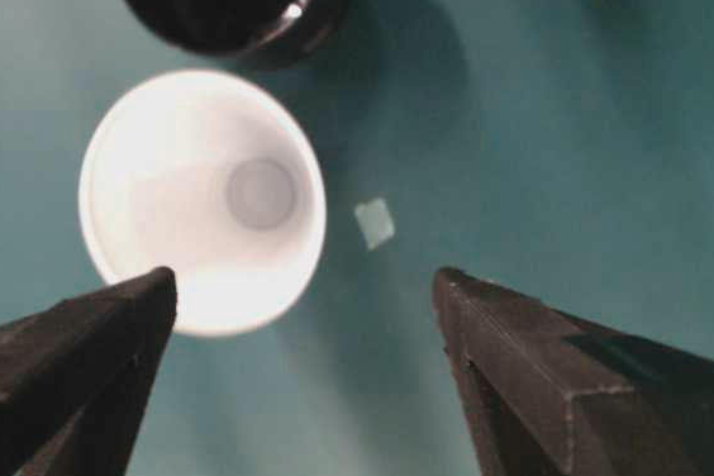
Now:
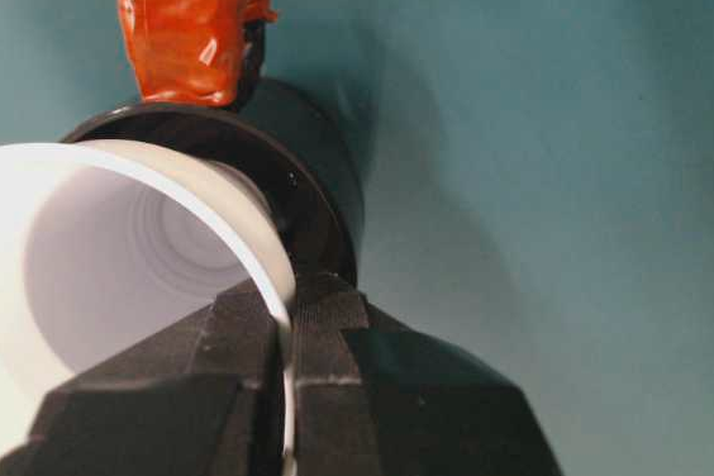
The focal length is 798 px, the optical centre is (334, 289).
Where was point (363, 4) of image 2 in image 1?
out of view
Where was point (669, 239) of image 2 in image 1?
[585, 17]
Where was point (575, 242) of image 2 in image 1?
[513, 19]
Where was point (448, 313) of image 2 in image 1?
[417, 80]
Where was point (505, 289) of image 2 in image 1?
[461, 59]
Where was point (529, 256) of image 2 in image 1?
[478, 31]
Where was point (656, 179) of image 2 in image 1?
out of view
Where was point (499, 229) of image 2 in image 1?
[455, 10]
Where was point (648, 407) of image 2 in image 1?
[580, 165]
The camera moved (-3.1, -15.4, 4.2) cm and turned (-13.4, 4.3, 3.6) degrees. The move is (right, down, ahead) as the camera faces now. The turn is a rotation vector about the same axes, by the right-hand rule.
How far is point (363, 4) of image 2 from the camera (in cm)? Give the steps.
Match in image 1: out of view, so can't triangulate
Depth ~ 20.1 cm
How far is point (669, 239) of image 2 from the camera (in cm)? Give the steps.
Match in image 1: (585, 17)
Lens distortion: small
Corrected for the turn = (585, 17) rotated by (13.4, -4.3, -3.6) degrees = (521, -221)
Disparity in y = -221 - 239 = -460 px
Pixels from centre = -221 - 289 = -510 px
Depth = (focal length * move down - pixels from centre * move ahead) / disparity = (798 * (-15.4) - (-510) * 4.2) / (-460) = (-12289.2 - (-2142)) / (-460) = -10147.2 / (-460) = 22.1 cm
